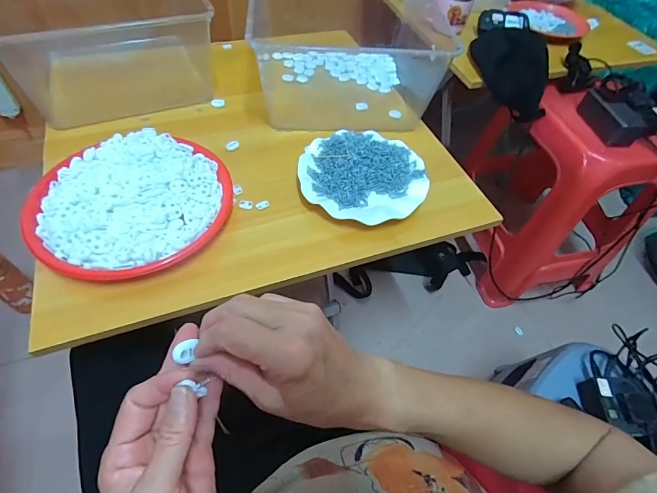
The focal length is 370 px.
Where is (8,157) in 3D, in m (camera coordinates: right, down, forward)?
(-0.910, -0.255, 1.050)

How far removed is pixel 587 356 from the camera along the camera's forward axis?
23.69 inches

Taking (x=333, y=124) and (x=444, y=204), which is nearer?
(x=444, y=204)

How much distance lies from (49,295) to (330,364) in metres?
0.343

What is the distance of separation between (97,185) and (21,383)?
0.631 meters

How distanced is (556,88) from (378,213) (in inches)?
23.88

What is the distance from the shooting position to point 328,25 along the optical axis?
1141mm

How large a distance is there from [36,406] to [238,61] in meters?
0.833

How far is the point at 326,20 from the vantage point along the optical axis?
1.136 metres

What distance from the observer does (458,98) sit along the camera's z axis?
1.038 metres

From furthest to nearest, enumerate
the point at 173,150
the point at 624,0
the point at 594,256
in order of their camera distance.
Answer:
the point at 624,0 > the point at 594,256 > the point at 173,150

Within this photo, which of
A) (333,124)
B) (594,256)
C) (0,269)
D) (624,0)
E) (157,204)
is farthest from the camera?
(624,0)

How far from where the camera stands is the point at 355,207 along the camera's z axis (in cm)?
50.8

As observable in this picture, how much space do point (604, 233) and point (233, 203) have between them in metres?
0.923

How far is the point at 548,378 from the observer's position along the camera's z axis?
23.34 inches

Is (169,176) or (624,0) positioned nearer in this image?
(169,176)

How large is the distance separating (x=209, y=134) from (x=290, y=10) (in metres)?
0.825

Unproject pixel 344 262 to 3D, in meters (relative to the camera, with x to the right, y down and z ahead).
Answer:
(0.023, 0.022, 0.518)

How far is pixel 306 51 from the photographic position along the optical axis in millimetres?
734

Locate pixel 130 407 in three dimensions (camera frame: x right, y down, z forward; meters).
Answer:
(-0.124, 0.101, 0.231)

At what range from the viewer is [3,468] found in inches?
28.61

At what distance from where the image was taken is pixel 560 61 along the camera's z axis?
77.5 centimetres

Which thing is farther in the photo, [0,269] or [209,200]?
[0,269]
